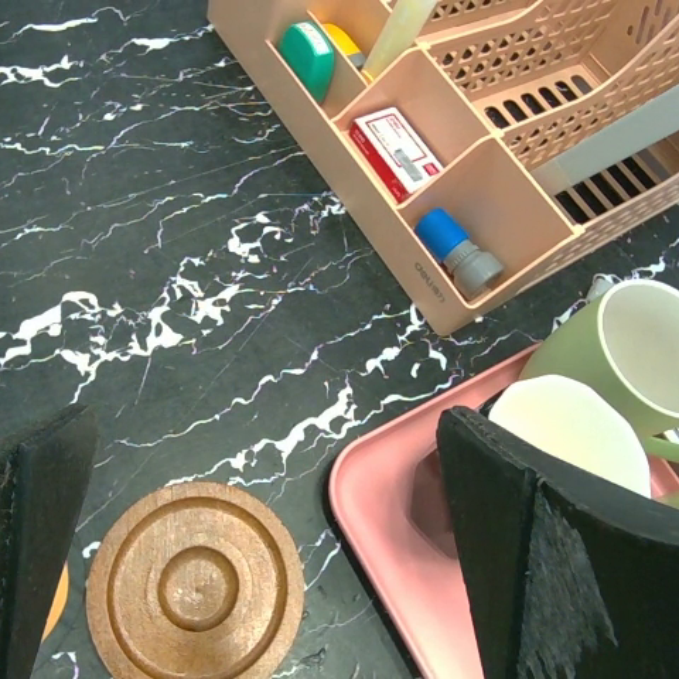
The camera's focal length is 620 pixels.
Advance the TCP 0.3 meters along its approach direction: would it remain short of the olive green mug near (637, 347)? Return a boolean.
False
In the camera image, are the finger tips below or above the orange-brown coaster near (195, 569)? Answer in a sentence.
The finger tips appear above the orange-brown coaster near (195, 569) in the camera image.
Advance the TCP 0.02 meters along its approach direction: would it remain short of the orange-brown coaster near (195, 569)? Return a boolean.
True
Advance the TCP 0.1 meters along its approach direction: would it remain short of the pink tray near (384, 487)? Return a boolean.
False
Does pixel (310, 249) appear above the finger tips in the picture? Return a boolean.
True.
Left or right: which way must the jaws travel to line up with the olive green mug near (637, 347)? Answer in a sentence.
With the gripper as reference, the olive green mug near (637, 347) sits to the right.
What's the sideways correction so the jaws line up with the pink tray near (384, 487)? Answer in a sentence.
The side-to-side move that centers the gripper on the pink tray near (384, 487) is 0.061 meters to the right.
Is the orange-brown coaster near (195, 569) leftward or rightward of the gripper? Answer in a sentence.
For alignment with the orange-brown coaster near (195, 569), the direction of travel is left.
